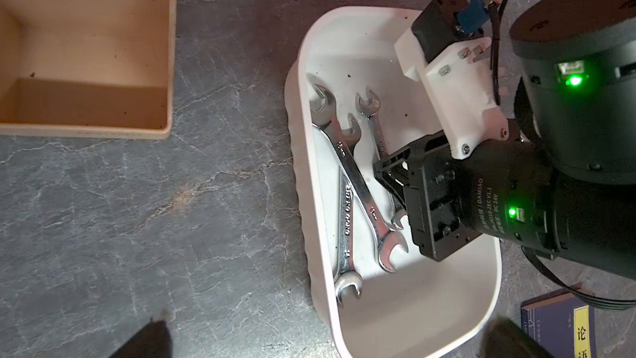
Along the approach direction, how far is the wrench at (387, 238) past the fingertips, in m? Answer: The wrench at (387, 238) is 0.173 meters ahead.
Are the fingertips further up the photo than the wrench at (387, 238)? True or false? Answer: False.
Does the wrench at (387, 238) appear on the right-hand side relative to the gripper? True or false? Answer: true
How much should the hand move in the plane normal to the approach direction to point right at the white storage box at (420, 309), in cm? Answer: The gripper should go 8.3 centimeters right and 16.1 centimeters down.
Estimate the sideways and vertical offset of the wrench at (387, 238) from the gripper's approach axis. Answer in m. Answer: The in-plane displacement from the gripper axis to the wrench at (387, 238) amounts to 0.056 meters right and 0.117 meters down.
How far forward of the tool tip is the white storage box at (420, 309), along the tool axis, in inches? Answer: Approximately 5.4 inches.
